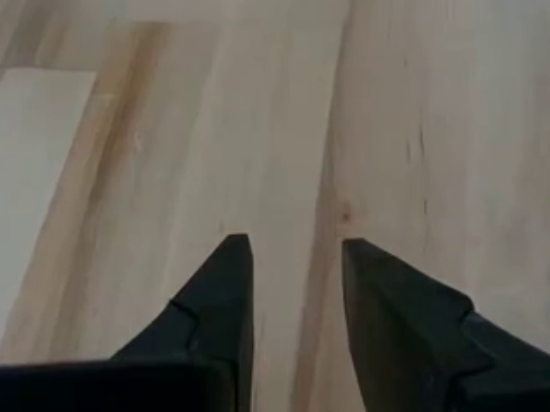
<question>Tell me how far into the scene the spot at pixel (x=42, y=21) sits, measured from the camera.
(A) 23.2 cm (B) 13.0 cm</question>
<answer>(A)</answer>
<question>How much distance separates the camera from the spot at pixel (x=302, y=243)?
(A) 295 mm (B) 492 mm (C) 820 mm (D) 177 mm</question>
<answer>(D)</answer>
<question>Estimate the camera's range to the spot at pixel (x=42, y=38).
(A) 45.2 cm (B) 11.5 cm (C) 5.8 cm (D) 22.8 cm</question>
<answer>(D)</answer>
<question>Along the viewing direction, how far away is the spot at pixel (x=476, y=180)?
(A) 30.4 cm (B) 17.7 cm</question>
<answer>(B)</answer>
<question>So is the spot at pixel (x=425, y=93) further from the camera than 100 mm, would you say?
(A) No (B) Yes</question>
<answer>(B)</answer>
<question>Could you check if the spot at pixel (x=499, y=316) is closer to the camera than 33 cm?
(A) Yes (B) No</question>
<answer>(A)</answer>
